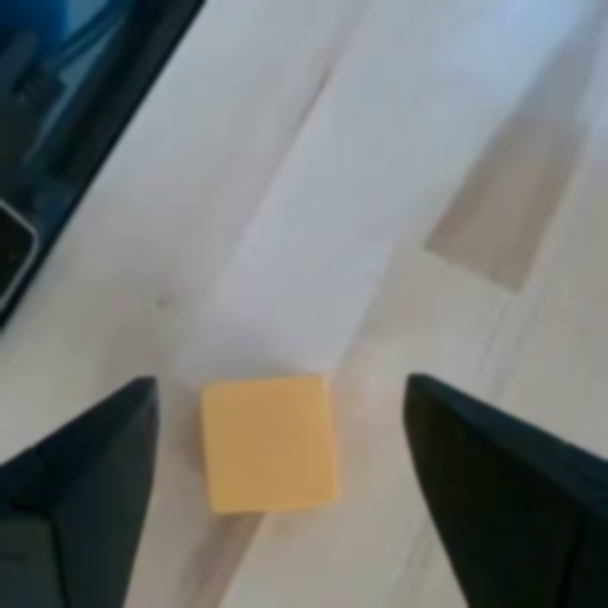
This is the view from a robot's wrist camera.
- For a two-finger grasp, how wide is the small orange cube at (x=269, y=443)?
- I'd put it at 3.1 cm.
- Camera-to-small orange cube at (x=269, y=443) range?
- The camera is 12.7 cm from the small orange cube at (x=269, y=443).
